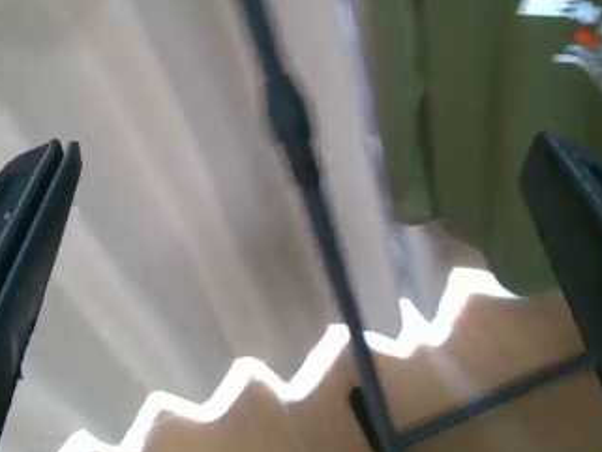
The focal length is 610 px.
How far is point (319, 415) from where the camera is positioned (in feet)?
3.718

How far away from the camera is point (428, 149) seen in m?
0.835

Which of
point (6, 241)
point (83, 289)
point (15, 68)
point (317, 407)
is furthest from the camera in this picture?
point (317, 407)

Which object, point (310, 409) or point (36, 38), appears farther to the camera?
point (310, 409)

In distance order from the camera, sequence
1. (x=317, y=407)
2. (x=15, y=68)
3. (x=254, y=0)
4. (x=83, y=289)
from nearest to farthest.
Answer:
(x=254, y=0) < (x=15, y=68) < (x=83, y=289) < (x=317, y=407)

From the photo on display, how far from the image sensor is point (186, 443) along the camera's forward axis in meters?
1.152

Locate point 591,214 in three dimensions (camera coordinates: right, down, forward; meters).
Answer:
(0.080, -0.003, 0.176)

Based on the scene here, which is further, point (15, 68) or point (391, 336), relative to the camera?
point (391, 336)

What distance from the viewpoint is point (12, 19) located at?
532 millimetres

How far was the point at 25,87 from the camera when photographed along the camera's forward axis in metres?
0.584

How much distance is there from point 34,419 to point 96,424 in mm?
111

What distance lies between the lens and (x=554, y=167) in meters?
0.197

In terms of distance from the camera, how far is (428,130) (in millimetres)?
810

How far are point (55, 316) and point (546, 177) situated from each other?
0.757 metres

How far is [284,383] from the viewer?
3.828 feet

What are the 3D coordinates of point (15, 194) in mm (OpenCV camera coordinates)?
(-82, -9, 167)

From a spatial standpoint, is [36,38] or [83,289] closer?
[36,38]

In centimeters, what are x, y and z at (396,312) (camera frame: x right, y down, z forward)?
(16.6, 15.1, 110.5)

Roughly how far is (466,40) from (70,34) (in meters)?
0.421

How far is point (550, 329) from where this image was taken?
3.794 feet

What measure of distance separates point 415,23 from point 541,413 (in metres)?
0.715

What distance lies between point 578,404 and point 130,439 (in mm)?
778

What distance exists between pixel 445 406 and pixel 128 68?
31.89 inches
